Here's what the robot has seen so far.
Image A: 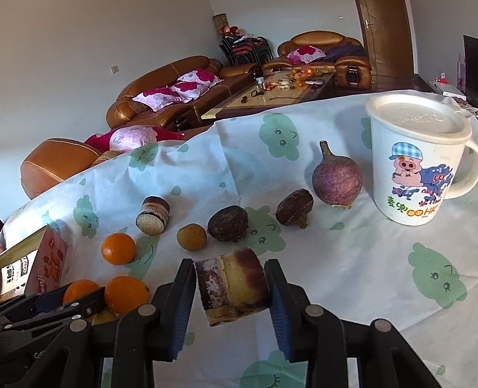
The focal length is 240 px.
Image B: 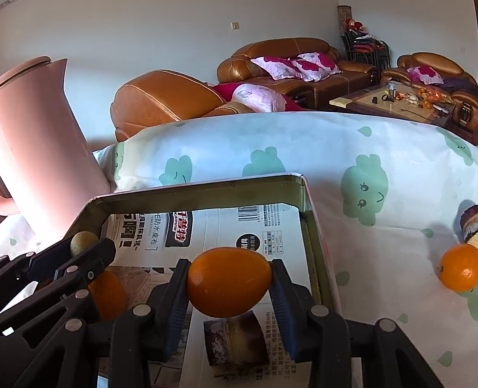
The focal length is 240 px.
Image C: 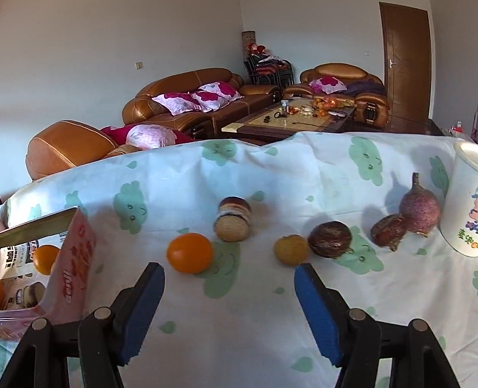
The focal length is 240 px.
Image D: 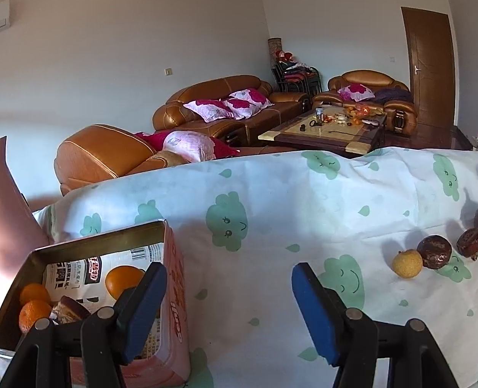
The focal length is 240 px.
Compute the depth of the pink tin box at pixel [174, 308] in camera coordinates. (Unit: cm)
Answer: 14.8 centimeters
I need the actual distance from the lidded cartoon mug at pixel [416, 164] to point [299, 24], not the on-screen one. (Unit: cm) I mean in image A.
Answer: 420.8 centimeters
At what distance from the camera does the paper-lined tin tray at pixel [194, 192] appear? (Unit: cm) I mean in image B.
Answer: 19.3 centimeters
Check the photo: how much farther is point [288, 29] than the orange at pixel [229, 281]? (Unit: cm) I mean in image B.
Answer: 248.2 centimeters
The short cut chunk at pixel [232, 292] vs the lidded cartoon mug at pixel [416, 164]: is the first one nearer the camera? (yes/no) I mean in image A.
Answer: yes
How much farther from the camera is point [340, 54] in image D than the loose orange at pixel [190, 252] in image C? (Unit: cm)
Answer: 307.9 centimeters
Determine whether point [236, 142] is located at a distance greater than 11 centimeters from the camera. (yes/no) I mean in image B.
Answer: yes
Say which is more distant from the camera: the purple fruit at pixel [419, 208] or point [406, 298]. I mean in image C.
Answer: the purple fruit at pixel [419, 208]
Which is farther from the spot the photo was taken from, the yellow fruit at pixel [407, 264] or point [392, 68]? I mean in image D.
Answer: point [392, 68]
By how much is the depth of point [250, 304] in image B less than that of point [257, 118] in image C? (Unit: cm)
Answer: 168.4 centimeters
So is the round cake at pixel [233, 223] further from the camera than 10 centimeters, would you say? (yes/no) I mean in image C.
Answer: yes
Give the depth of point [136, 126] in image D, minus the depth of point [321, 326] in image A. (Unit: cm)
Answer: 223.4 centimeters
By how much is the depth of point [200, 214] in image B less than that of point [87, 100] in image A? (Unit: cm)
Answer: 182.3 centimeters
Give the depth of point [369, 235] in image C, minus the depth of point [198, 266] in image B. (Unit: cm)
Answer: 10.7 centimeters
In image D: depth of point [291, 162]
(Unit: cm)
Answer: 25.3 centimeters
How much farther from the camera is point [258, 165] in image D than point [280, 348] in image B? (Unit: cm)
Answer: 14.6 centimeters
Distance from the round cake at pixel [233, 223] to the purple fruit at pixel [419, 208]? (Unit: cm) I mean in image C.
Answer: 18.3 centimeters
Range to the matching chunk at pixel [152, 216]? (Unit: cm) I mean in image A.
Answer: 23.5 centimeters
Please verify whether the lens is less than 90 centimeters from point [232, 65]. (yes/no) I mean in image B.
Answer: no
